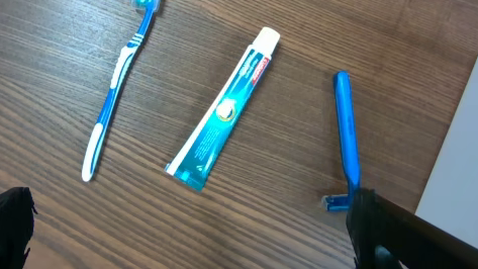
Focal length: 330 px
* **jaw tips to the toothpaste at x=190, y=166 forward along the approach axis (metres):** 0.142
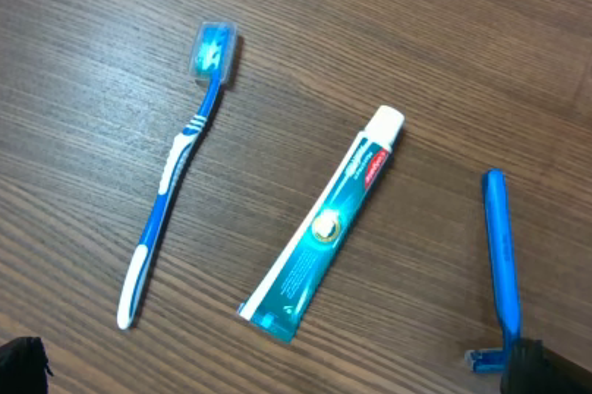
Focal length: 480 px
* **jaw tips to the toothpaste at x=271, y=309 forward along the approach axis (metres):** 0.142
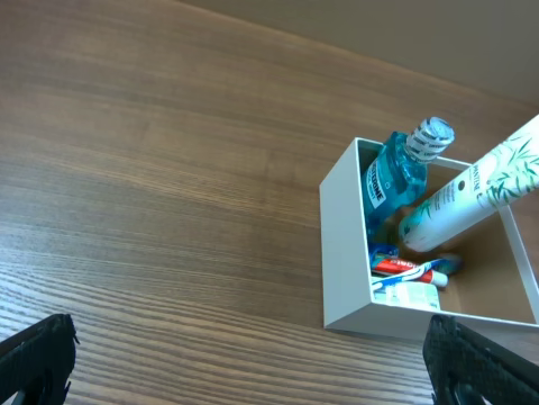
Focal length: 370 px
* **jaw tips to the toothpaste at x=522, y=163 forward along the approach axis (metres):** 0.213
